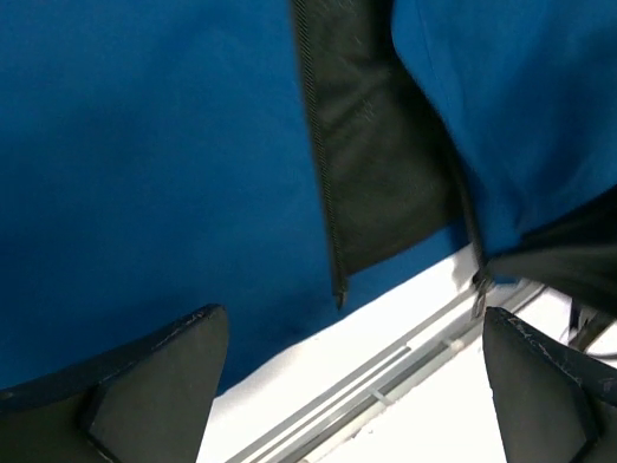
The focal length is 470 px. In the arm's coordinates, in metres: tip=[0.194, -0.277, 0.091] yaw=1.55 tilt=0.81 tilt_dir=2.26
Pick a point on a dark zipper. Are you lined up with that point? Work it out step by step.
Dark zipper: at (339, 284)
Going straight down, the gripper lands at: (256, 253)
Offset right in the image ~ 0.044 m
Offset up in the image ~ -0.028 m
Image right, in the arm's axes = (cos(yaw), sin(yaw)) = (cos(1.55), sin(1.55)) = (0.021, 1.000)
Image up, in the arm's axes = (-sin(yaw), cos(yaw)) = (-1.000, 0.021)
Move = offset right * image right + offset up * image up = 0.044 * (0.021, 1.000) + (-0.028) * (-1.000, 0.021) = (0.029, 0.043) m
New position = tip + move = (0.194, -0.277) + (0.029, 0.043) = (0.223, -0.234) m
Length of the move = sqrt(0.029**2 + 0.043**2) = 0.052 m
Lined up (within 0.02 m)? 0.052 >= 0.02, so no
